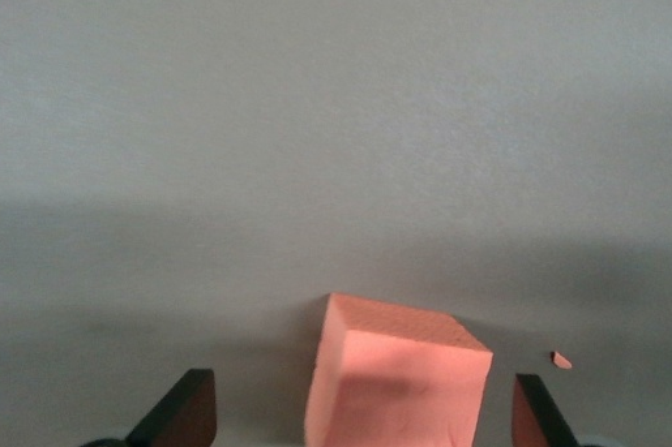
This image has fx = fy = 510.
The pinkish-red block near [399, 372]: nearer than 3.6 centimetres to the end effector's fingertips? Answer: yes
